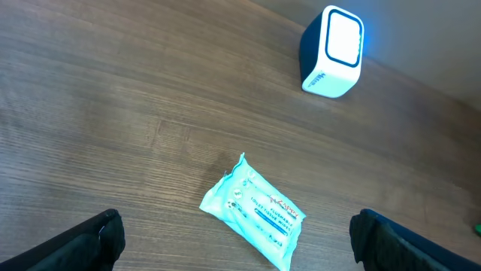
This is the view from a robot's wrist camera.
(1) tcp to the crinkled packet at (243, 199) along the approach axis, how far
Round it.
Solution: About 15 cm.
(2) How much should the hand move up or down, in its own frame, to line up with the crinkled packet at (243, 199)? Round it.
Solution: Down by 12 cm.
